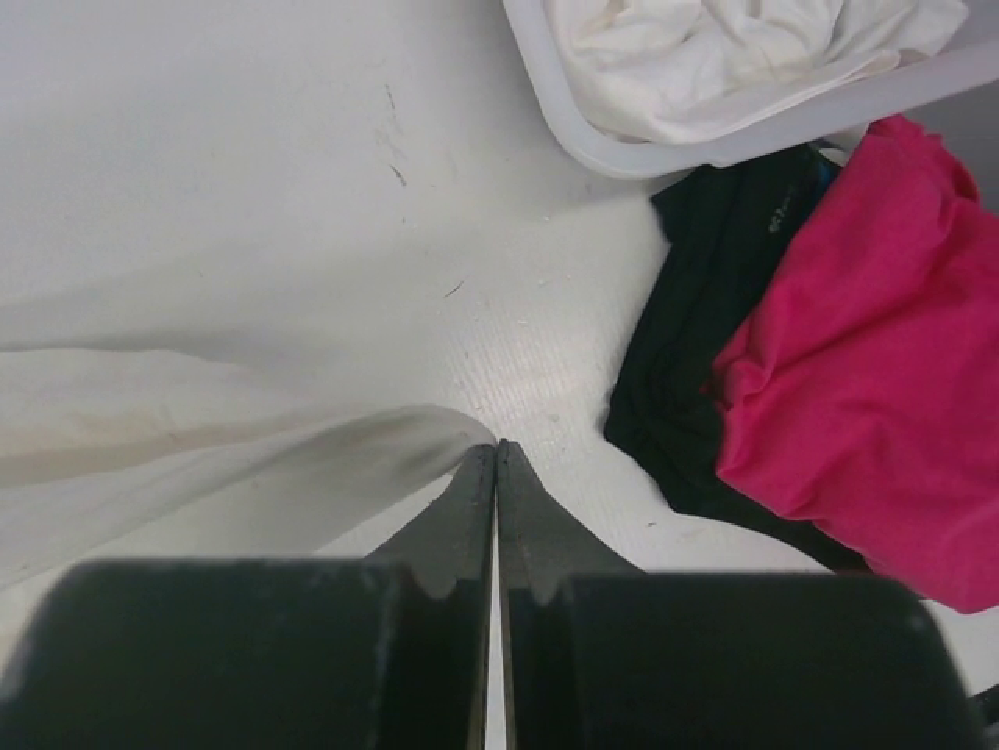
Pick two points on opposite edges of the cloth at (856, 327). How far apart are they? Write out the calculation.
Actual span ≈ 19.9 cm
Edges: (856, 152), (856, 549)
Span in the image = 549 - 152 = 397 px
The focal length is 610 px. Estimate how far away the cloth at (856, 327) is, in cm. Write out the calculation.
Depth = focal length × actual span / span in the image = 610 × 19.9 / 397 = 30.6 cm
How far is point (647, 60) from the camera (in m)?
0.252
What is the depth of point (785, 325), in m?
0.307
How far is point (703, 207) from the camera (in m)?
0.319
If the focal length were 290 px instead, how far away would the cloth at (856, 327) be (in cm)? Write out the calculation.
Depth = focal length × actual span / span in the image = 290 × 19.9 / 397 = 14.5 cm
